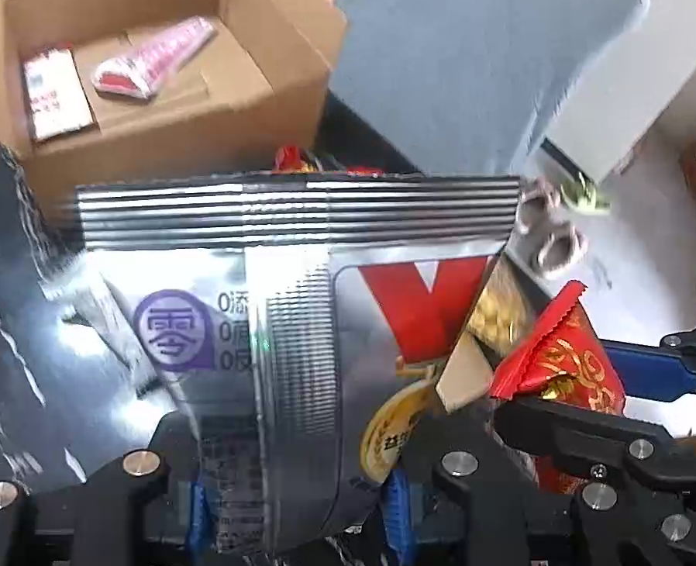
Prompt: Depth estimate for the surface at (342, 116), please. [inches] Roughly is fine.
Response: I'd say 17 inches.

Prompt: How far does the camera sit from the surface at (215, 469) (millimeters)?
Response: It's roughly 77 millimeters from the lens.

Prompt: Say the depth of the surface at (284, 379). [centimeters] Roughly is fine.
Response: Around 7 centimeters.

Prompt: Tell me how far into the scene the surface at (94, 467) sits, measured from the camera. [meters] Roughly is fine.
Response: 0.24 meters.

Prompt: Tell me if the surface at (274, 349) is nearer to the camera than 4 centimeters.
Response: Nope.

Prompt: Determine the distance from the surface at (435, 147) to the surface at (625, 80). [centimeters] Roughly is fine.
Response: That's roughly 106 centimeters.

